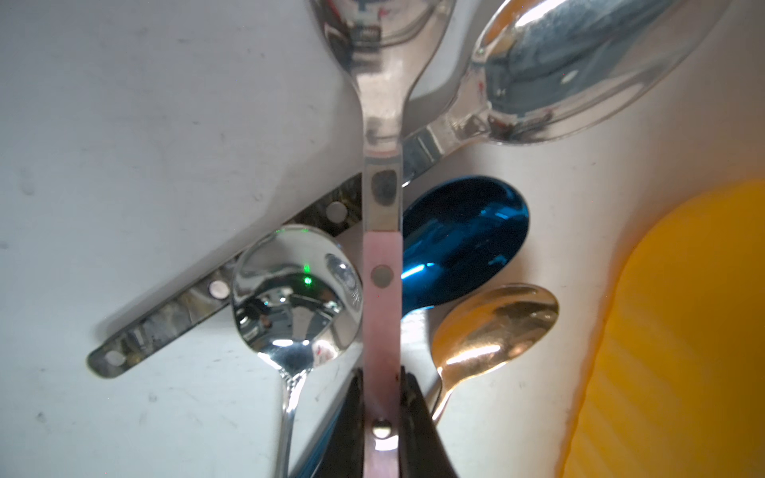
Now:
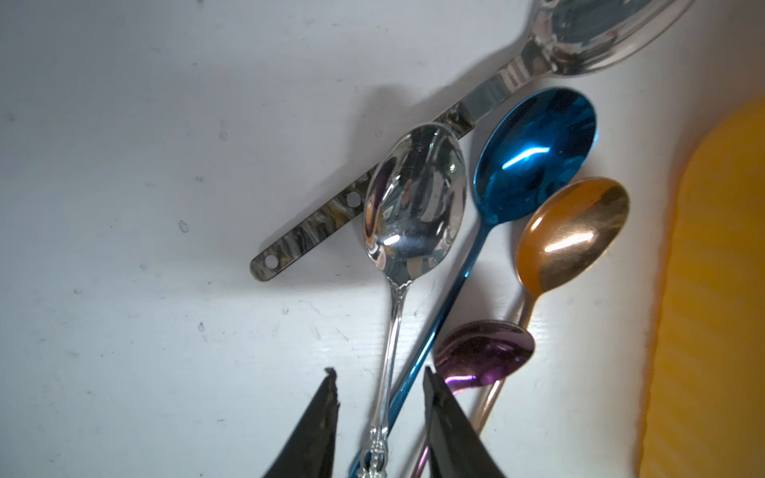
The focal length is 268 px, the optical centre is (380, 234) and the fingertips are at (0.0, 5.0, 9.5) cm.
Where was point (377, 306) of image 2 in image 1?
[270, 392]
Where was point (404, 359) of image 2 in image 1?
[305, 444]
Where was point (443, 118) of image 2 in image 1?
[335, 195]
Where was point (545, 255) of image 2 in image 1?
[459, 356]
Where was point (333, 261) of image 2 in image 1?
[209, 347]
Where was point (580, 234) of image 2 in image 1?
[490, 346]
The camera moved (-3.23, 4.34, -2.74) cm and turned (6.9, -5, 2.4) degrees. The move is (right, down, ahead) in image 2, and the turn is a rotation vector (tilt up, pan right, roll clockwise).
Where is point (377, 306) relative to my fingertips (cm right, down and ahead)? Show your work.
In image 1: (270, 392)
Lens distortion: small
With the camera's turn undone = (270, 392) rotated by (-6.9, 5, -2.4) degrees = (296, 437)
Shift in y = 437 − 306 = 131 px
Pixels from centre = 437 − 234 = 203 px
Depth = (focal length × move down − pixels from centre × move ahead) / shift = (268 × 4.34 − 203 × (-2.74)) / 131 = (1163.12 − (-556.22)) / 131 = 1719.34 / 131 = 13.1 cm
Right of the camera ≈ -0.2 cm
Down from the camera ≈ 3.3 cm
Offset = (right, down, depth) − fingertips = (-0.2, 3.3, 13.1) − (0.0, 5.0, 9.5) = (-0.2, -1.7, 3.6) cm
Between the fingers? no
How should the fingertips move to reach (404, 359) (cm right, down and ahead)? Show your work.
In image 1: (305, 444)
Lens distortion: small
With the camera's turn undone = (305, 444) rotated by (-6.9, 5, -2.4) degrees = (333, 499)
Shift in y = 499 − 359 = 140 px
Pixels from centre = 499 − 234 = 265 px
Depth = (focal length × move down − pixels from centre × move ahead) / shift = (268 × 4.34 − 265 × (-2.74)) / 140 = (1163.12 − (-726.1)) / 140 = 1889.22 / 140 = 13.5 cm
Right of the camera ≈ 1.2 cm
Down from the camera ≈ 5.9 cm
Offset = (right, down, depth) − fingertips = (1.2, 5.9, 13.5) − (0.0, 5.0, 9.5) = (1.2, 0.9, 4.0) cm
Between the fingers? no
